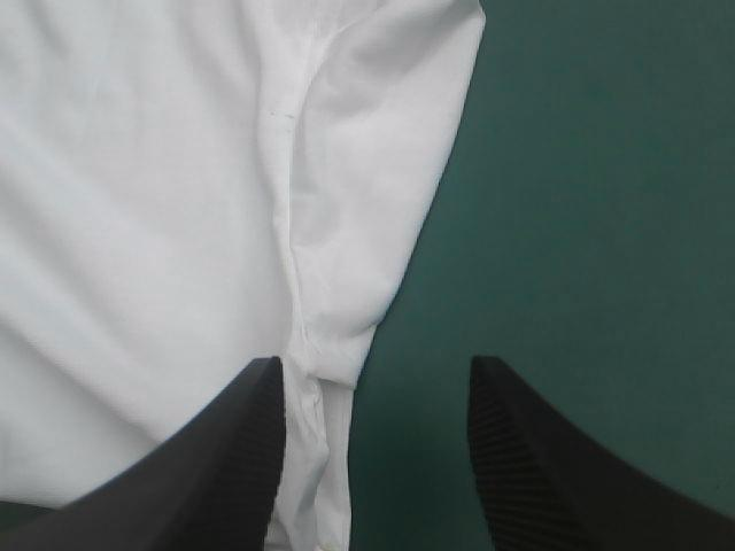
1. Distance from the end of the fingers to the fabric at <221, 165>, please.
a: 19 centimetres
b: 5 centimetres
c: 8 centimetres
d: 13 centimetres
a
